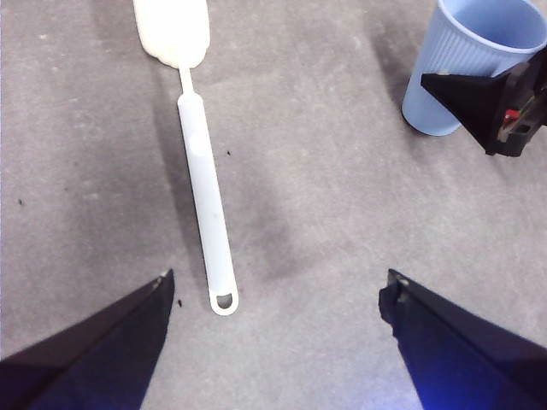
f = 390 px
I'd like the distance from the camera to the surface at (478, 345).
=> 7.0 centimetres
distance camera the surface at (456, 198)
=> 36.2 centimetres
What's the distance to the surface at (263, 167) from the camera position?
=> 31.7 centimetres
